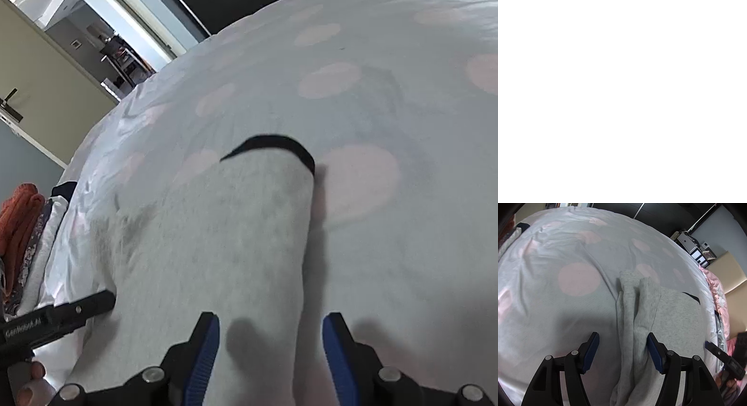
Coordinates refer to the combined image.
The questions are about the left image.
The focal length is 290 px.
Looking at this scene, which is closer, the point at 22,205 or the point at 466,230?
the point at 466,230

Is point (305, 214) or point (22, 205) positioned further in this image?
point (22, 205)

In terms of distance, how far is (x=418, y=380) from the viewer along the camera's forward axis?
0.102 meters

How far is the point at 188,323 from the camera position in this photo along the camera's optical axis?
155 millimetres

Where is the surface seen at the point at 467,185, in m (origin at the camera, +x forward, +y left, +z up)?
(0.143, -0.132, 0.016)

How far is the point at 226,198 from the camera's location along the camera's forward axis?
7.39 inches

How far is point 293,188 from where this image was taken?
16.7cm

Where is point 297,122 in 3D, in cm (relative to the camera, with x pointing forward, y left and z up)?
(26.9, -4.5, 7.7)

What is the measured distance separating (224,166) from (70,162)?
1.013 metres

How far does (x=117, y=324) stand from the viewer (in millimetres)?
209

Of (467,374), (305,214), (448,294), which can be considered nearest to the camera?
(467,374)

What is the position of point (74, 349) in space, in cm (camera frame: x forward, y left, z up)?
(28.4, 22.7, -17.3)

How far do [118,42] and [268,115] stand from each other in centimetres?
419.9

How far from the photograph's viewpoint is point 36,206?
563 millimetres

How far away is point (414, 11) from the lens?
290 mm

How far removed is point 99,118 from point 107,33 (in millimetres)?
2727

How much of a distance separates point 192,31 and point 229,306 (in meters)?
1.842

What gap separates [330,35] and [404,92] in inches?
7.86

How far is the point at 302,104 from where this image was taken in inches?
11.14

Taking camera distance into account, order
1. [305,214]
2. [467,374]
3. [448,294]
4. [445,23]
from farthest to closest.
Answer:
[445,23] > [305,214] > [448,294] > [467,374]

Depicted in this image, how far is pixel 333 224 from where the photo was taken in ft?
0.601

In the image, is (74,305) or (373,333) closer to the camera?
(373,333)
